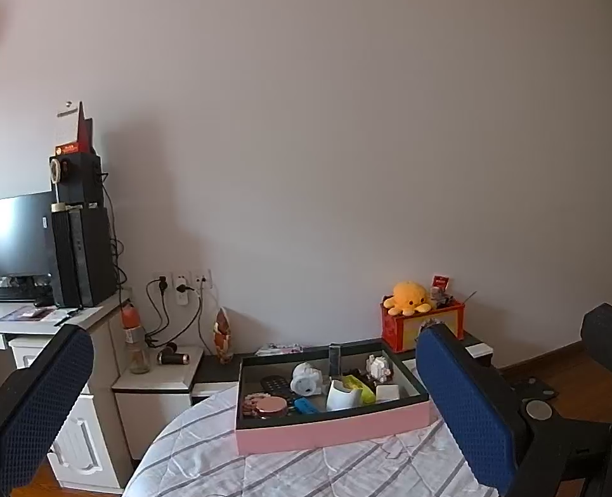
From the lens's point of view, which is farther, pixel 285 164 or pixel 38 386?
pixel 285 164

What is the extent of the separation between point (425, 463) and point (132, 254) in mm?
1473

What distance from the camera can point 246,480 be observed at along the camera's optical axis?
0.43 metres

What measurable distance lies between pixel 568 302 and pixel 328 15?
6.589 feet

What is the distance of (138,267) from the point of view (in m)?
1.58

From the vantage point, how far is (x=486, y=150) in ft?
5.67

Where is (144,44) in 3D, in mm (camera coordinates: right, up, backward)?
(-716, 928, -1497)

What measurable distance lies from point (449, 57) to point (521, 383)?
1.67 m

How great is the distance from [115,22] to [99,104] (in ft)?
1.41

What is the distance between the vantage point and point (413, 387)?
22.75 inches

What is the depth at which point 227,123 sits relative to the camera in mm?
1573

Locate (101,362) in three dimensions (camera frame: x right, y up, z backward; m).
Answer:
(-0.702, -0.419, -1.204)

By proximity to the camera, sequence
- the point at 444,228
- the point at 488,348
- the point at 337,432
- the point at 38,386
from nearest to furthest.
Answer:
the point at 38,386, the point at 337,432, the point at 488,348, the point at 444,228

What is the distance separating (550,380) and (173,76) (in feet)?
7.87

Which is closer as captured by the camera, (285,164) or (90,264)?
(90,264)

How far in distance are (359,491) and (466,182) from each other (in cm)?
160.7

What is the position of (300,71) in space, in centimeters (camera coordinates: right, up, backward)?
(-0.7, 77.2, -159.1)

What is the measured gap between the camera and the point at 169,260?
1.59 meters

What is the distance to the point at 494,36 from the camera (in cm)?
169.0

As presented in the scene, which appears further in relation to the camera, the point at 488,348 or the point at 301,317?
the point at 301,317

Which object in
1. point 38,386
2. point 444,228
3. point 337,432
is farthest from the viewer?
point 444,228

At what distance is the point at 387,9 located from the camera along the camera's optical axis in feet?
5.29

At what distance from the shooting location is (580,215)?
184.0 cm
